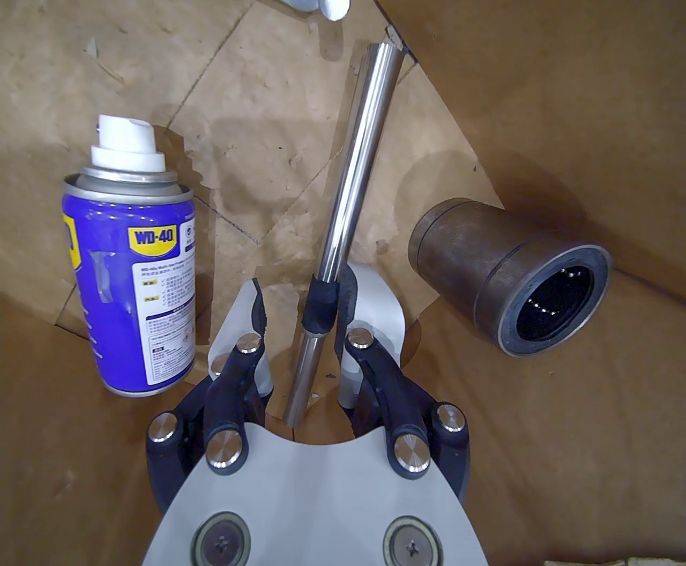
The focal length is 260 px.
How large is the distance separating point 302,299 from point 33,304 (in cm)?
14.5

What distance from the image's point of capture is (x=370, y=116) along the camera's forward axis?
0.105m

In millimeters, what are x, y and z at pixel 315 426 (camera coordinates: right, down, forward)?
(-9, 116, 197)

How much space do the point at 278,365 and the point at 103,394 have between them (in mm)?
98

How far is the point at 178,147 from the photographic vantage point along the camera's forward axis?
0.368ft

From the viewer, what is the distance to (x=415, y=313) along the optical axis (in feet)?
0.599

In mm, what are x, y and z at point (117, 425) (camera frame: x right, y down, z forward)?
(-106, 76, 128)

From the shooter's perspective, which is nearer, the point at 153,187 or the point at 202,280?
the point at 153,187

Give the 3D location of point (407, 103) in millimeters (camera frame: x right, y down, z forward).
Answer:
(38, -82, 119)

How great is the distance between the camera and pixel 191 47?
0.314 feet

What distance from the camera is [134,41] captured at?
3.60 inches

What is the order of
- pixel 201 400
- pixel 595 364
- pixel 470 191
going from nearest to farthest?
pixel 201 400 < pixel 595 364 < pixel 470 191

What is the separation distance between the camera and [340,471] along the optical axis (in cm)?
6.3

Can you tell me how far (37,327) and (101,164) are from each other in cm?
11.0

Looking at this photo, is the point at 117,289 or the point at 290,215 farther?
the point at 290,215

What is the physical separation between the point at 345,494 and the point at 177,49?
157 millimetres

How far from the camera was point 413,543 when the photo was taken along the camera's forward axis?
0.179ft

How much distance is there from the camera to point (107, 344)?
0.107 meters

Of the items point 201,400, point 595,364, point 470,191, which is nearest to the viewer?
point 201,400

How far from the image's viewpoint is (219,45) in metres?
0.097

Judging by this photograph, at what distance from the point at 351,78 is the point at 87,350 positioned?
0.655 ft

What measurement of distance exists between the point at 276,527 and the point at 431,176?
152 millimetres
